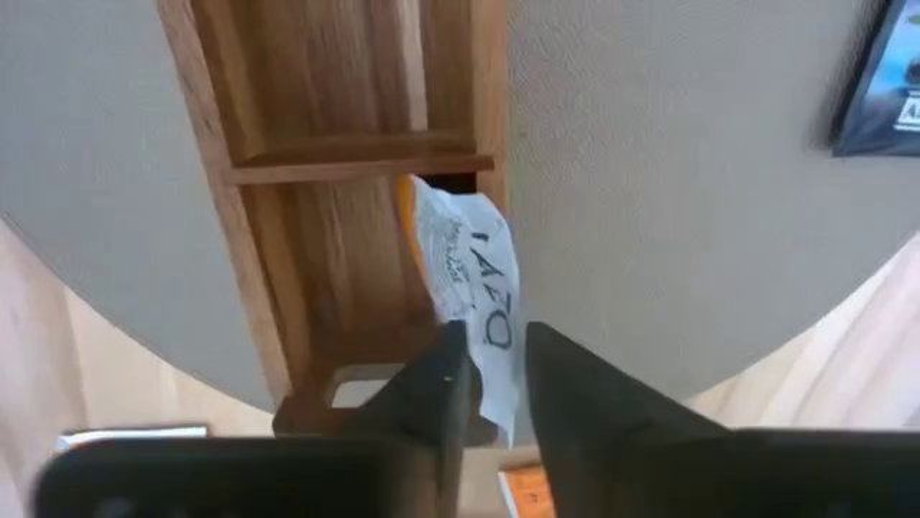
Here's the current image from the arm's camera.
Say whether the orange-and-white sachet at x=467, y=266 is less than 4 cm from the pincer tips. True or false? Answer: True
